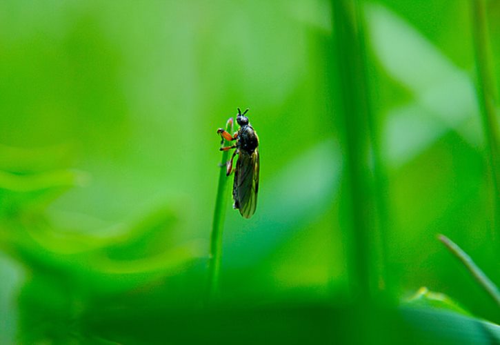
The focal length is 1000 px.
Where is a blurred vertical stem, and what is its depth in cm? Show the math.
Position in the image: (218, 223)
Edge pixels: (210, 300), (230, 118)
Apparent size = sqrt((230 - 210)**2 + (300 - 118)**2) = 183 px
True size ~ 1.5 cm
Distance from the camera = focal length * true size / apparent size = 1000 * 1.5 / 183 = 8.2 cm
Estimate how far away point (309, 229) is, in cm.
12.1
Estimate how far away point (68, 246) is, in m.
0.10
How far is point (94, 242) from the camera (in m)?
0.10
